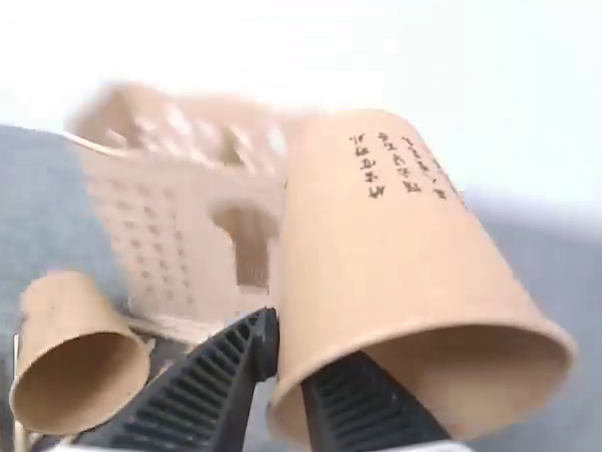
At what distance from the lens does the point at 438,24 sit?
37.3 cm

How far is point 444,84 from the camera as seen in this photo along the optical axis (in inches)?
15.96

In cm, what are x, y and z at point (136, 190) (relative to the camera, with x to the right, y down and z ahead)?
(-9.7, -2.1, 27.2)

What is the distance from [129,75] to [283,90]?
158mm

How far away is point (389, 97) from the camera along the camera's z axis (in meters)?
0.424

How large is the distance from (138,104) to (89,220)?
0.542 ft

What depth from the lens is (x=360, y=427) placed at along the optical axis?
0.084m

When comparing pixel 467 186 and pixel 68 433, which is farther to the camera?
pixel 467 186

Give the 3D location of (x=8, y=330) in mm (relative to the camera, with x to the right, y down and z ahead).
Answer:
(-205, 74, 324)

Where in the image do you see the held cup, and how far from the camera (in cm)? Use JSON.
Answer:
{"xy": [394, 262], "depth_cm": 9.9}

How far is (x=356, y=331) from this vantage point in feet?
0.291

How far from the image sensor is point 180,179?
255 mm

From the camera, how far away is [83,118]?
25.8 cm

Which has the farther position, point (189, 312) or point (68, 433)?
point (189, 312)

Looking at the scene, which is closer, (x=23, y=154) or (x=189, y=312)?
(x=189, y=312)

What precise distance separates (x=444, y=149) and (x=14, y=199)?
40.3cm

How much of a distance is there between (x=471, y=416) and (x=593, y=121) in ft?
1.216

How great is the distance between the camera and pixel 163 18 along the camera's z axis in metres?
0.417
